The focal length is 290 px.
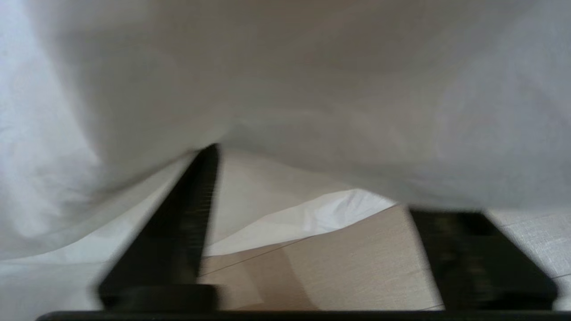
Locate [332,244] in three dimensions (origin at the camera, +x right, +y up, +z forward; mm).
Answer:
(95, -174, 609)

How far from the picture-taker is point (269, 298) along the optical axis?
652 mm

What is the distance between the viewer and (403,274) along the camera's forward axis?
0.561 meters

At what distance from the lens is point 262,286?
660 millimetres

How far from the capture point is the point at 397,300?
22.22 inches

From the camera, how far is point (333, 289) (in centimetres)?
60.2

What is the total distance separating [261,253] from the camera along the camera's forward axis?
0.663 m

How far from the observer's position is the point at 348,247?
23.46 inches

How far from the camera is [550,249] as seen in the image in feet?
1.647

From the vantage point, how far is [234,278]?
2.254 feet
